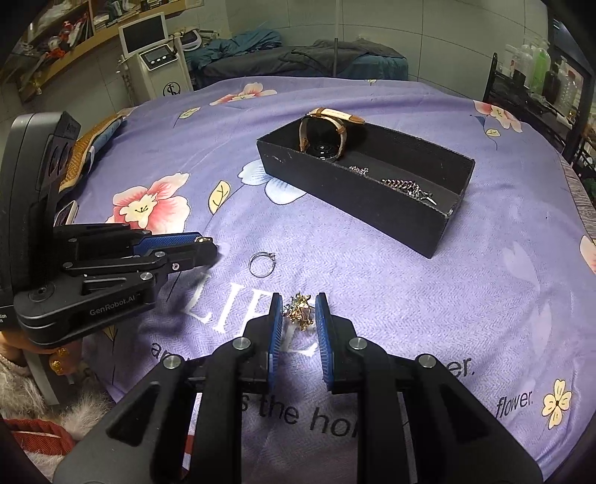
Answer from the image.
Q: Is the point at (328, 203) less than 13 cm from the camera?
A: no
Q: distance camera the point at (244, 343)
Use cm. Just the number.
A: 7.8
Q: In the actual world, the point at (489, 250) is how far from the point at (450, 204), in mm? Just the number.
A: 58
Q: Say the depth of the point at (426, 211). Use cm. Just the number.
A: 12.4
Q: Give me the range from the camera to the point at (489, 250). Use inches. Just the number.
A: 5.3
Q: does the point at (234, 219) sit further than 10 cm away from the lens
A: yes
